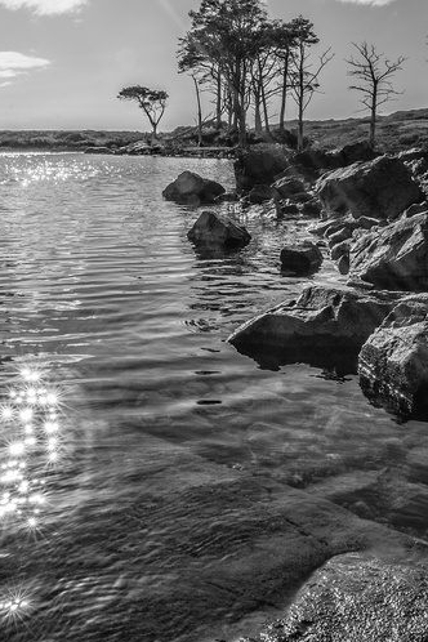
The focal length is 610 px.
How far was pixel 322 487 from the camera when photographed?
5343 mm

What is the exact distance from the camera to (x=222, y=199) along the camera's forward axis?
107ft

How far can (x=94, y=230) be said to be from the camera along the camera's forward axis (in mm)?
20005

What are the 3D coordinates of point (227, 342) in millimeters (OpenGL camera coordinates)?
(216, -271, -9016)

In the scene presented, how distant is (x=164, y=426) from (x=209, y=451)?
0.69m

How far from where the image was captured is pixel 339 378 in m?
7.85

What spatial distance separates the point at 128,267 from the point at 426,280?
259 inches

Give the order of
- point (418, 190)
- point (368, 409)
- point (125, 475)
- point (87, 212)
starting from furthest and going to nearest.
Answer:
1. point (87, 212)
2. point (418, 190)
3. point (368, 409)
4. point (125, 475)

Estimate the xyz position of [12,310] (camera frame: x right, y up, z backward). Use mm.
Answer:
(-3306, 231, -10300)

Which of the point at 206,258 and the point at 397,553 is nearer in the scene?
the point at 397,553

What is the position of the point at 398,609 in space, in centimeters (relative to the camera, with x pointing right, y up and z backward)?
(113, -173, -385)

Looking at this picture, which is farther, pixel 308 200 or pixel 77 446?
pixel 308 200

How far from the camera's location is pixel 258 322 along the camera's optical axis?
29.0 feet

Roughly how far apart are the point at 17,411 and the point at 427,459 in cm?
412

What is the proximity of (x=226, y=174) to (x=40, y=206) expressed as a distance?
74.4 feet

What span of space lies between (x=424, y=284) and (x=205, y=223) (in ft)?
26.7

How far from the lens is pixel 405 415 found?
669cm

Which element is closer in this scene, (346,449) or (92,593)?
(92,593)

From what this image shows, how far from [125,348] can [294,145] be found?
58227 mm

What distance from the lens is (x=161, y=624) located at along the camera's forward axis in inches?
151

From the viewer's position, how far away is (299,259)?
47.2ft

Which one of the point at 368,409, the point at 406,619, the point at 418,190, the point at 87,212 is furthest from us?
the point at 87,212

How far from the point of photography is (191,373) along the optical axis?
7.79 metres
